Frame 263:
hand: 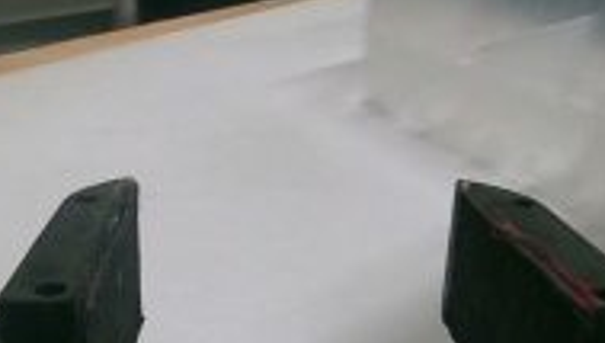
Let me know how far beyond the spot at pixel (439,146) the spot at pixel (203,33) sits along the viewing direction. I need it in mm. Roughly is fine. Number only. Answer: 127
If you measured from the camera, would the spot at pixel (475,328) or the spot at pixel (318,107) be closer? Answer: spot at pixel (475,328)
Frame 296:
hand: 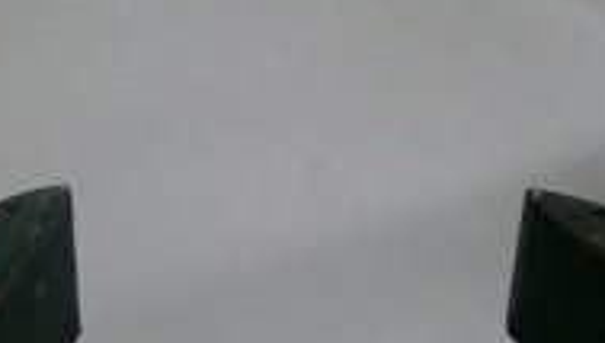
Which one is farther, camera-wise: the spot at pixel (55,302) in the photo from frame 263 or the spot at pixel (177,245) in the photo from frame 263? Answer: spot at pixel (177,245) in the photo from frame 263
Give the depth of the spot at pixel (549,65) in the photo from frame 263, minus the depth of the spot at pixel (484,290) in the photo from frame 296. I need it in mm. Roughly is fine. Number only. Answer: 243
